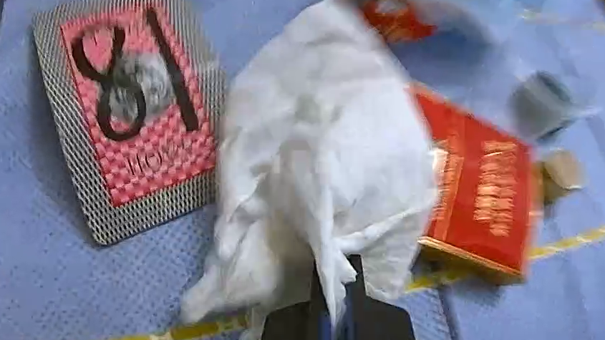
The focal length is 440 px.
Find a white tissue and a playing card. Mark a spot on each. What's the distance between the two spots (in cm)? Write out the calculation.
White tissue: pixel (327, 149), depth ≈ 11.7 cm
Playing card: pixel (132, 74), depth ≈ 12.3 cm
Difference in the image plane ≈ 6.4 cm
Depth difference = 12.3 - 11.7 = 0.6 cm
Straight-line distance = √(difference in the image plane² + depth difference²) = √(6.4² + 0.6²) = 6.4 cm
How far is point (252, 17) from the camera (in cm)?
16.6
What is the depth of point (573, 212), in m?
0.182
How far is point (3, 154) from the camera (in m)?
0.109
